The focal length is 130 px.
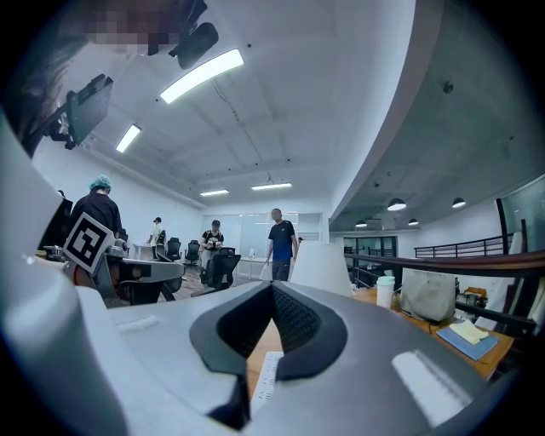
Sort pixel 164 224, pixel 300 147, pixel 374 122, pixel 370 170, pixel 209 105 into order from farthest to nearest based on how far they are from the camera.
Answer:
pixel 164 224, pixel 300 147, pixel 209 105, pixel 370 170, pixel 374 122

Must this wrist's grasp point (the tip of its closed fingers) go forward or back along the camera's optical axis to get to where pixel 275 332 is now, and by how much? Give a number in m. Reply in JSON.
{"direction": "forward", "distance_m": 0.300}

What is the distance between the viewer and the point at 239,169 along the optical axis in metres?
4.311

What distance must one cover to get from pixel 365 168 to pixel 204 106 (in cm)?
316.6

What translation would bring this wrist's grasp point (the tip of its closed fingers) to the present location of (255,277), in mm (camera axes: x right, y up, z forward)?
(-592, -1950, 3971)

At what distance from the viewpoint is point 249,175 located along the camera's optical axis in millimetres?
4440

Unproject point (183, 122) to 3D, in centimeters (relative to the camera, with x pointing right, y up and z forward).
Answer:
(-211.1, 225.8, 226.0)

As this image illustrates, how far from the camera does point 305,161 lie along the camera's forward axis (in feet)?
12.262

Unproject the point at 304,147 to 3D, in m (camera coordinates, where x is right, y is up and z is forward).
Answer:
(0.848, 1.883, 3.165)

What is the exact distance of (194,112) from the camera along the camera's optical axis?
6.831 feet

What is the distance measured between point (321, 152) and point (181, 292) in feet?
15.843

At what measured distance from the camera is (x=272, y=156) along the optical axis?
11.824 ft

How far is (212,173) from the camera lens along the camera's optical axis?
447.8 cm

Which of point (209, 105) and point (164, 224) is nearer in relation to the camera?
point (209, 105)

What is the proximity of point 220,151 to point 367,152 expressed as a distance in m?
3.619

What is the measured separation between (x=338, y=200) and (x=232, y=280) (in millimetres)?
2915

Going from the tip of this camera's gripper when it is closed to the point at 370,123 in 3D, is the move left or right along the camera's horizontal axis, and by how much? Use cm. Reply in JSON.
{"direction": "right", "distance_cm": 108.3}

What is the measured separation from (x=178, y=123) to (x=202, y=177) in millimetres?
2620

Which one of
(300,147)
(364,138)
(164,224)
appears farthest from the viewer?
(164,224)

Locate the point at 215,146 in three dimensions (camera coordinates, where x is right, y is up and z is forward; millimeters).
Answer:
(-1616, 2002, 3152)

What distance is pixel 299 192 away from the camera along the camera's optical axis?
15.226ft

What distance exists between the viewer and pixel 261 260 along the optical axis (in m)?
3.300

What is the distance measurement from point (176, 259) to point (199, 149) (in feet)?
12.602

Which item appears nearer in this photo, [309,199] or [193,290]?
[193,290]

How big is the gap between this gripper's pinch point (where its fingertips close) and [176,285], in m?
0.652

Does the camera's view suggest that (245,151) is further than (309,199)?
No

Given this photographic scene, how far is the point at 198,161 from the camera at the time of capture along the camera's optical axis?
12.358ft
